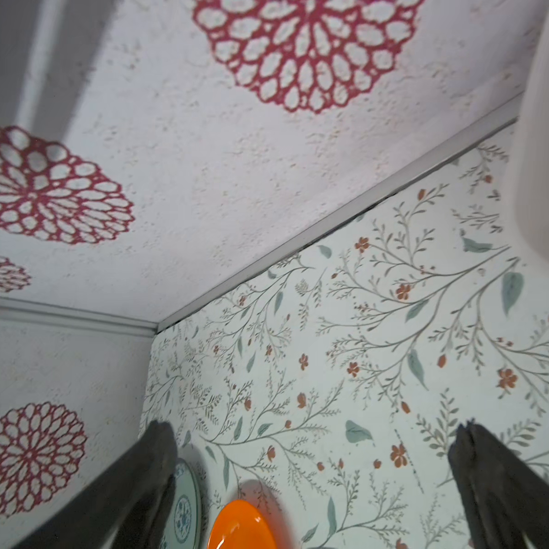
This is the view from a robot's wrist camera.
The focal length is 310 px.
<question>If the gripper moves 70 millimeters straight forward, do its fingertips undershoot the position level with the plain orange plate at pixel x=239, y=530?</question>
<answer>yes</answer>
<question>gripper close to the plain orange plate at pixel x=239, y=530: should it move right or left to line up?</question>
<answer>left</answer>
